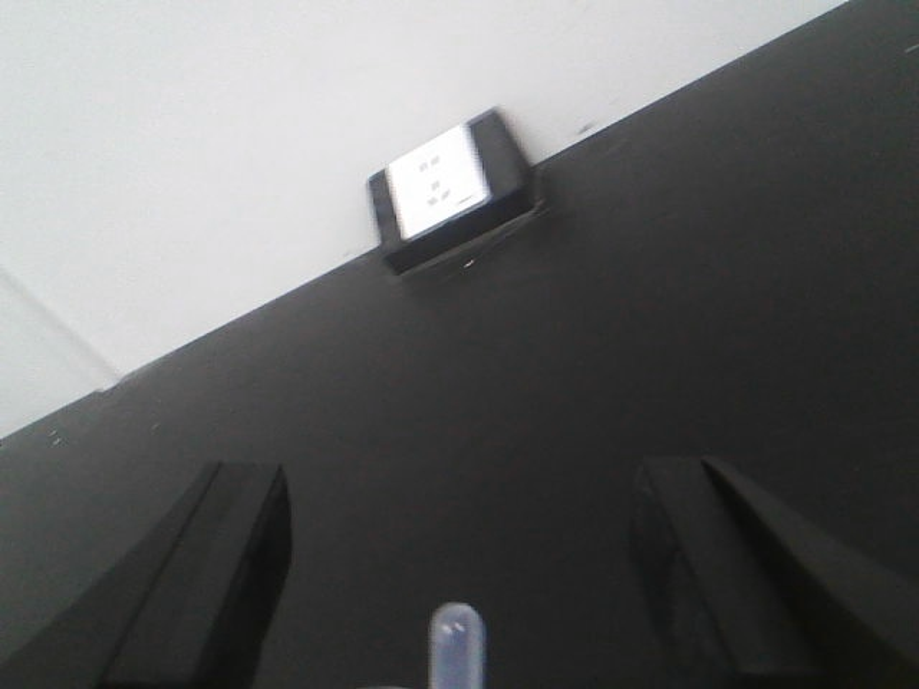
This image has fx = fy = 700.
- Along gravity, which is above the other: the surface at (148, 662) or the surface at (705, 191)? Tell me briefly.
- It's the surface at (148, 662).
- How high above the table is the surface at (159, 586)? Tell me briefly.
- Its height is 19.6 cm.
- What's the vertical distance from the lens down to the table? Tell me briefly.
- The camera is at 24.1 cm.
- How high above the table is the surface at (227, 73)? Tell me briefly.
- Its height is 20.7 cm.
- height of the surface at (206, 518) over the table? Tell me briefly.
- It's 19.2 cm up.
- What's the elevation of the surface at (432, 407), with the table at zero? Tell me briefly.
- It's 0.0 cm up.
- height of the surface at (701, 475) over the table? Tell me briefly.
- Its height is 15.7 cm.
